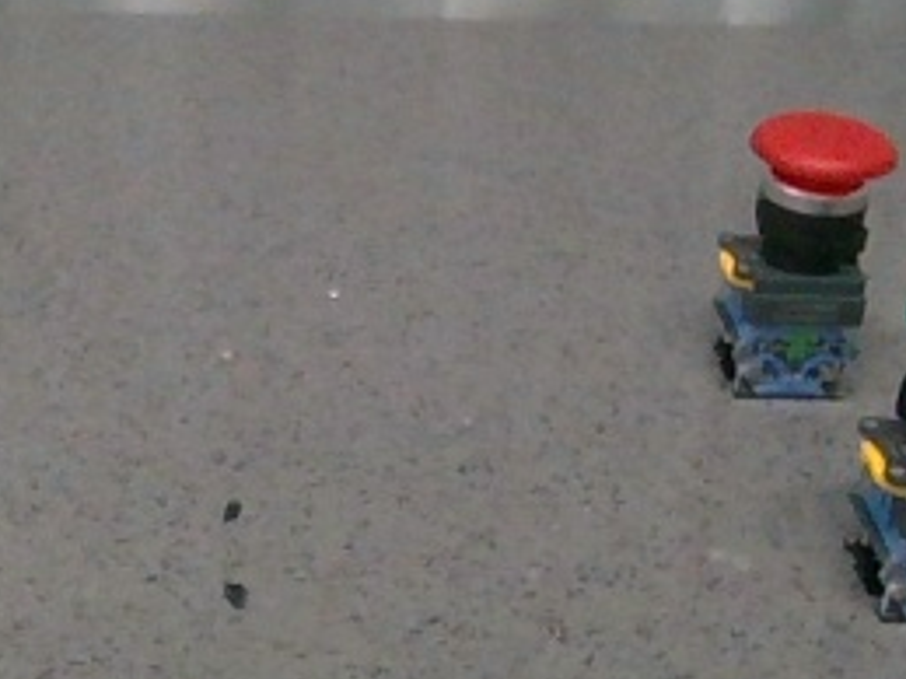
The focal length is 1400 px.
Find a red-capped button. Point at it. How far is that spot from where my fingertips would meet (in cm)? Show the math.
Where the fingertips would meet: at (432, 602), depth ~ 10.2 cm
Red-capped button: at (813, 148), depth ~ 36.7 cm
Ahead = object depth - fingertip depth = 36.7 - 10.2 = 26.5 cm
Right of the fingertips ~ 12.4 cm
Down from the fingertips ~ -6.3 cm
Straight-line distance = sqrt(ahead**2 + right**2 + down**2) = sqrt(26.5**2 + 12.4**2 + (-6.3)**2) = 29.9 cm
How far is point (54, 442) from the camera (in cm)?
37.8
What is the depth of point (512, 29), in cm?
68.3
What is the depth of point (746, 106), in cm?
59.6
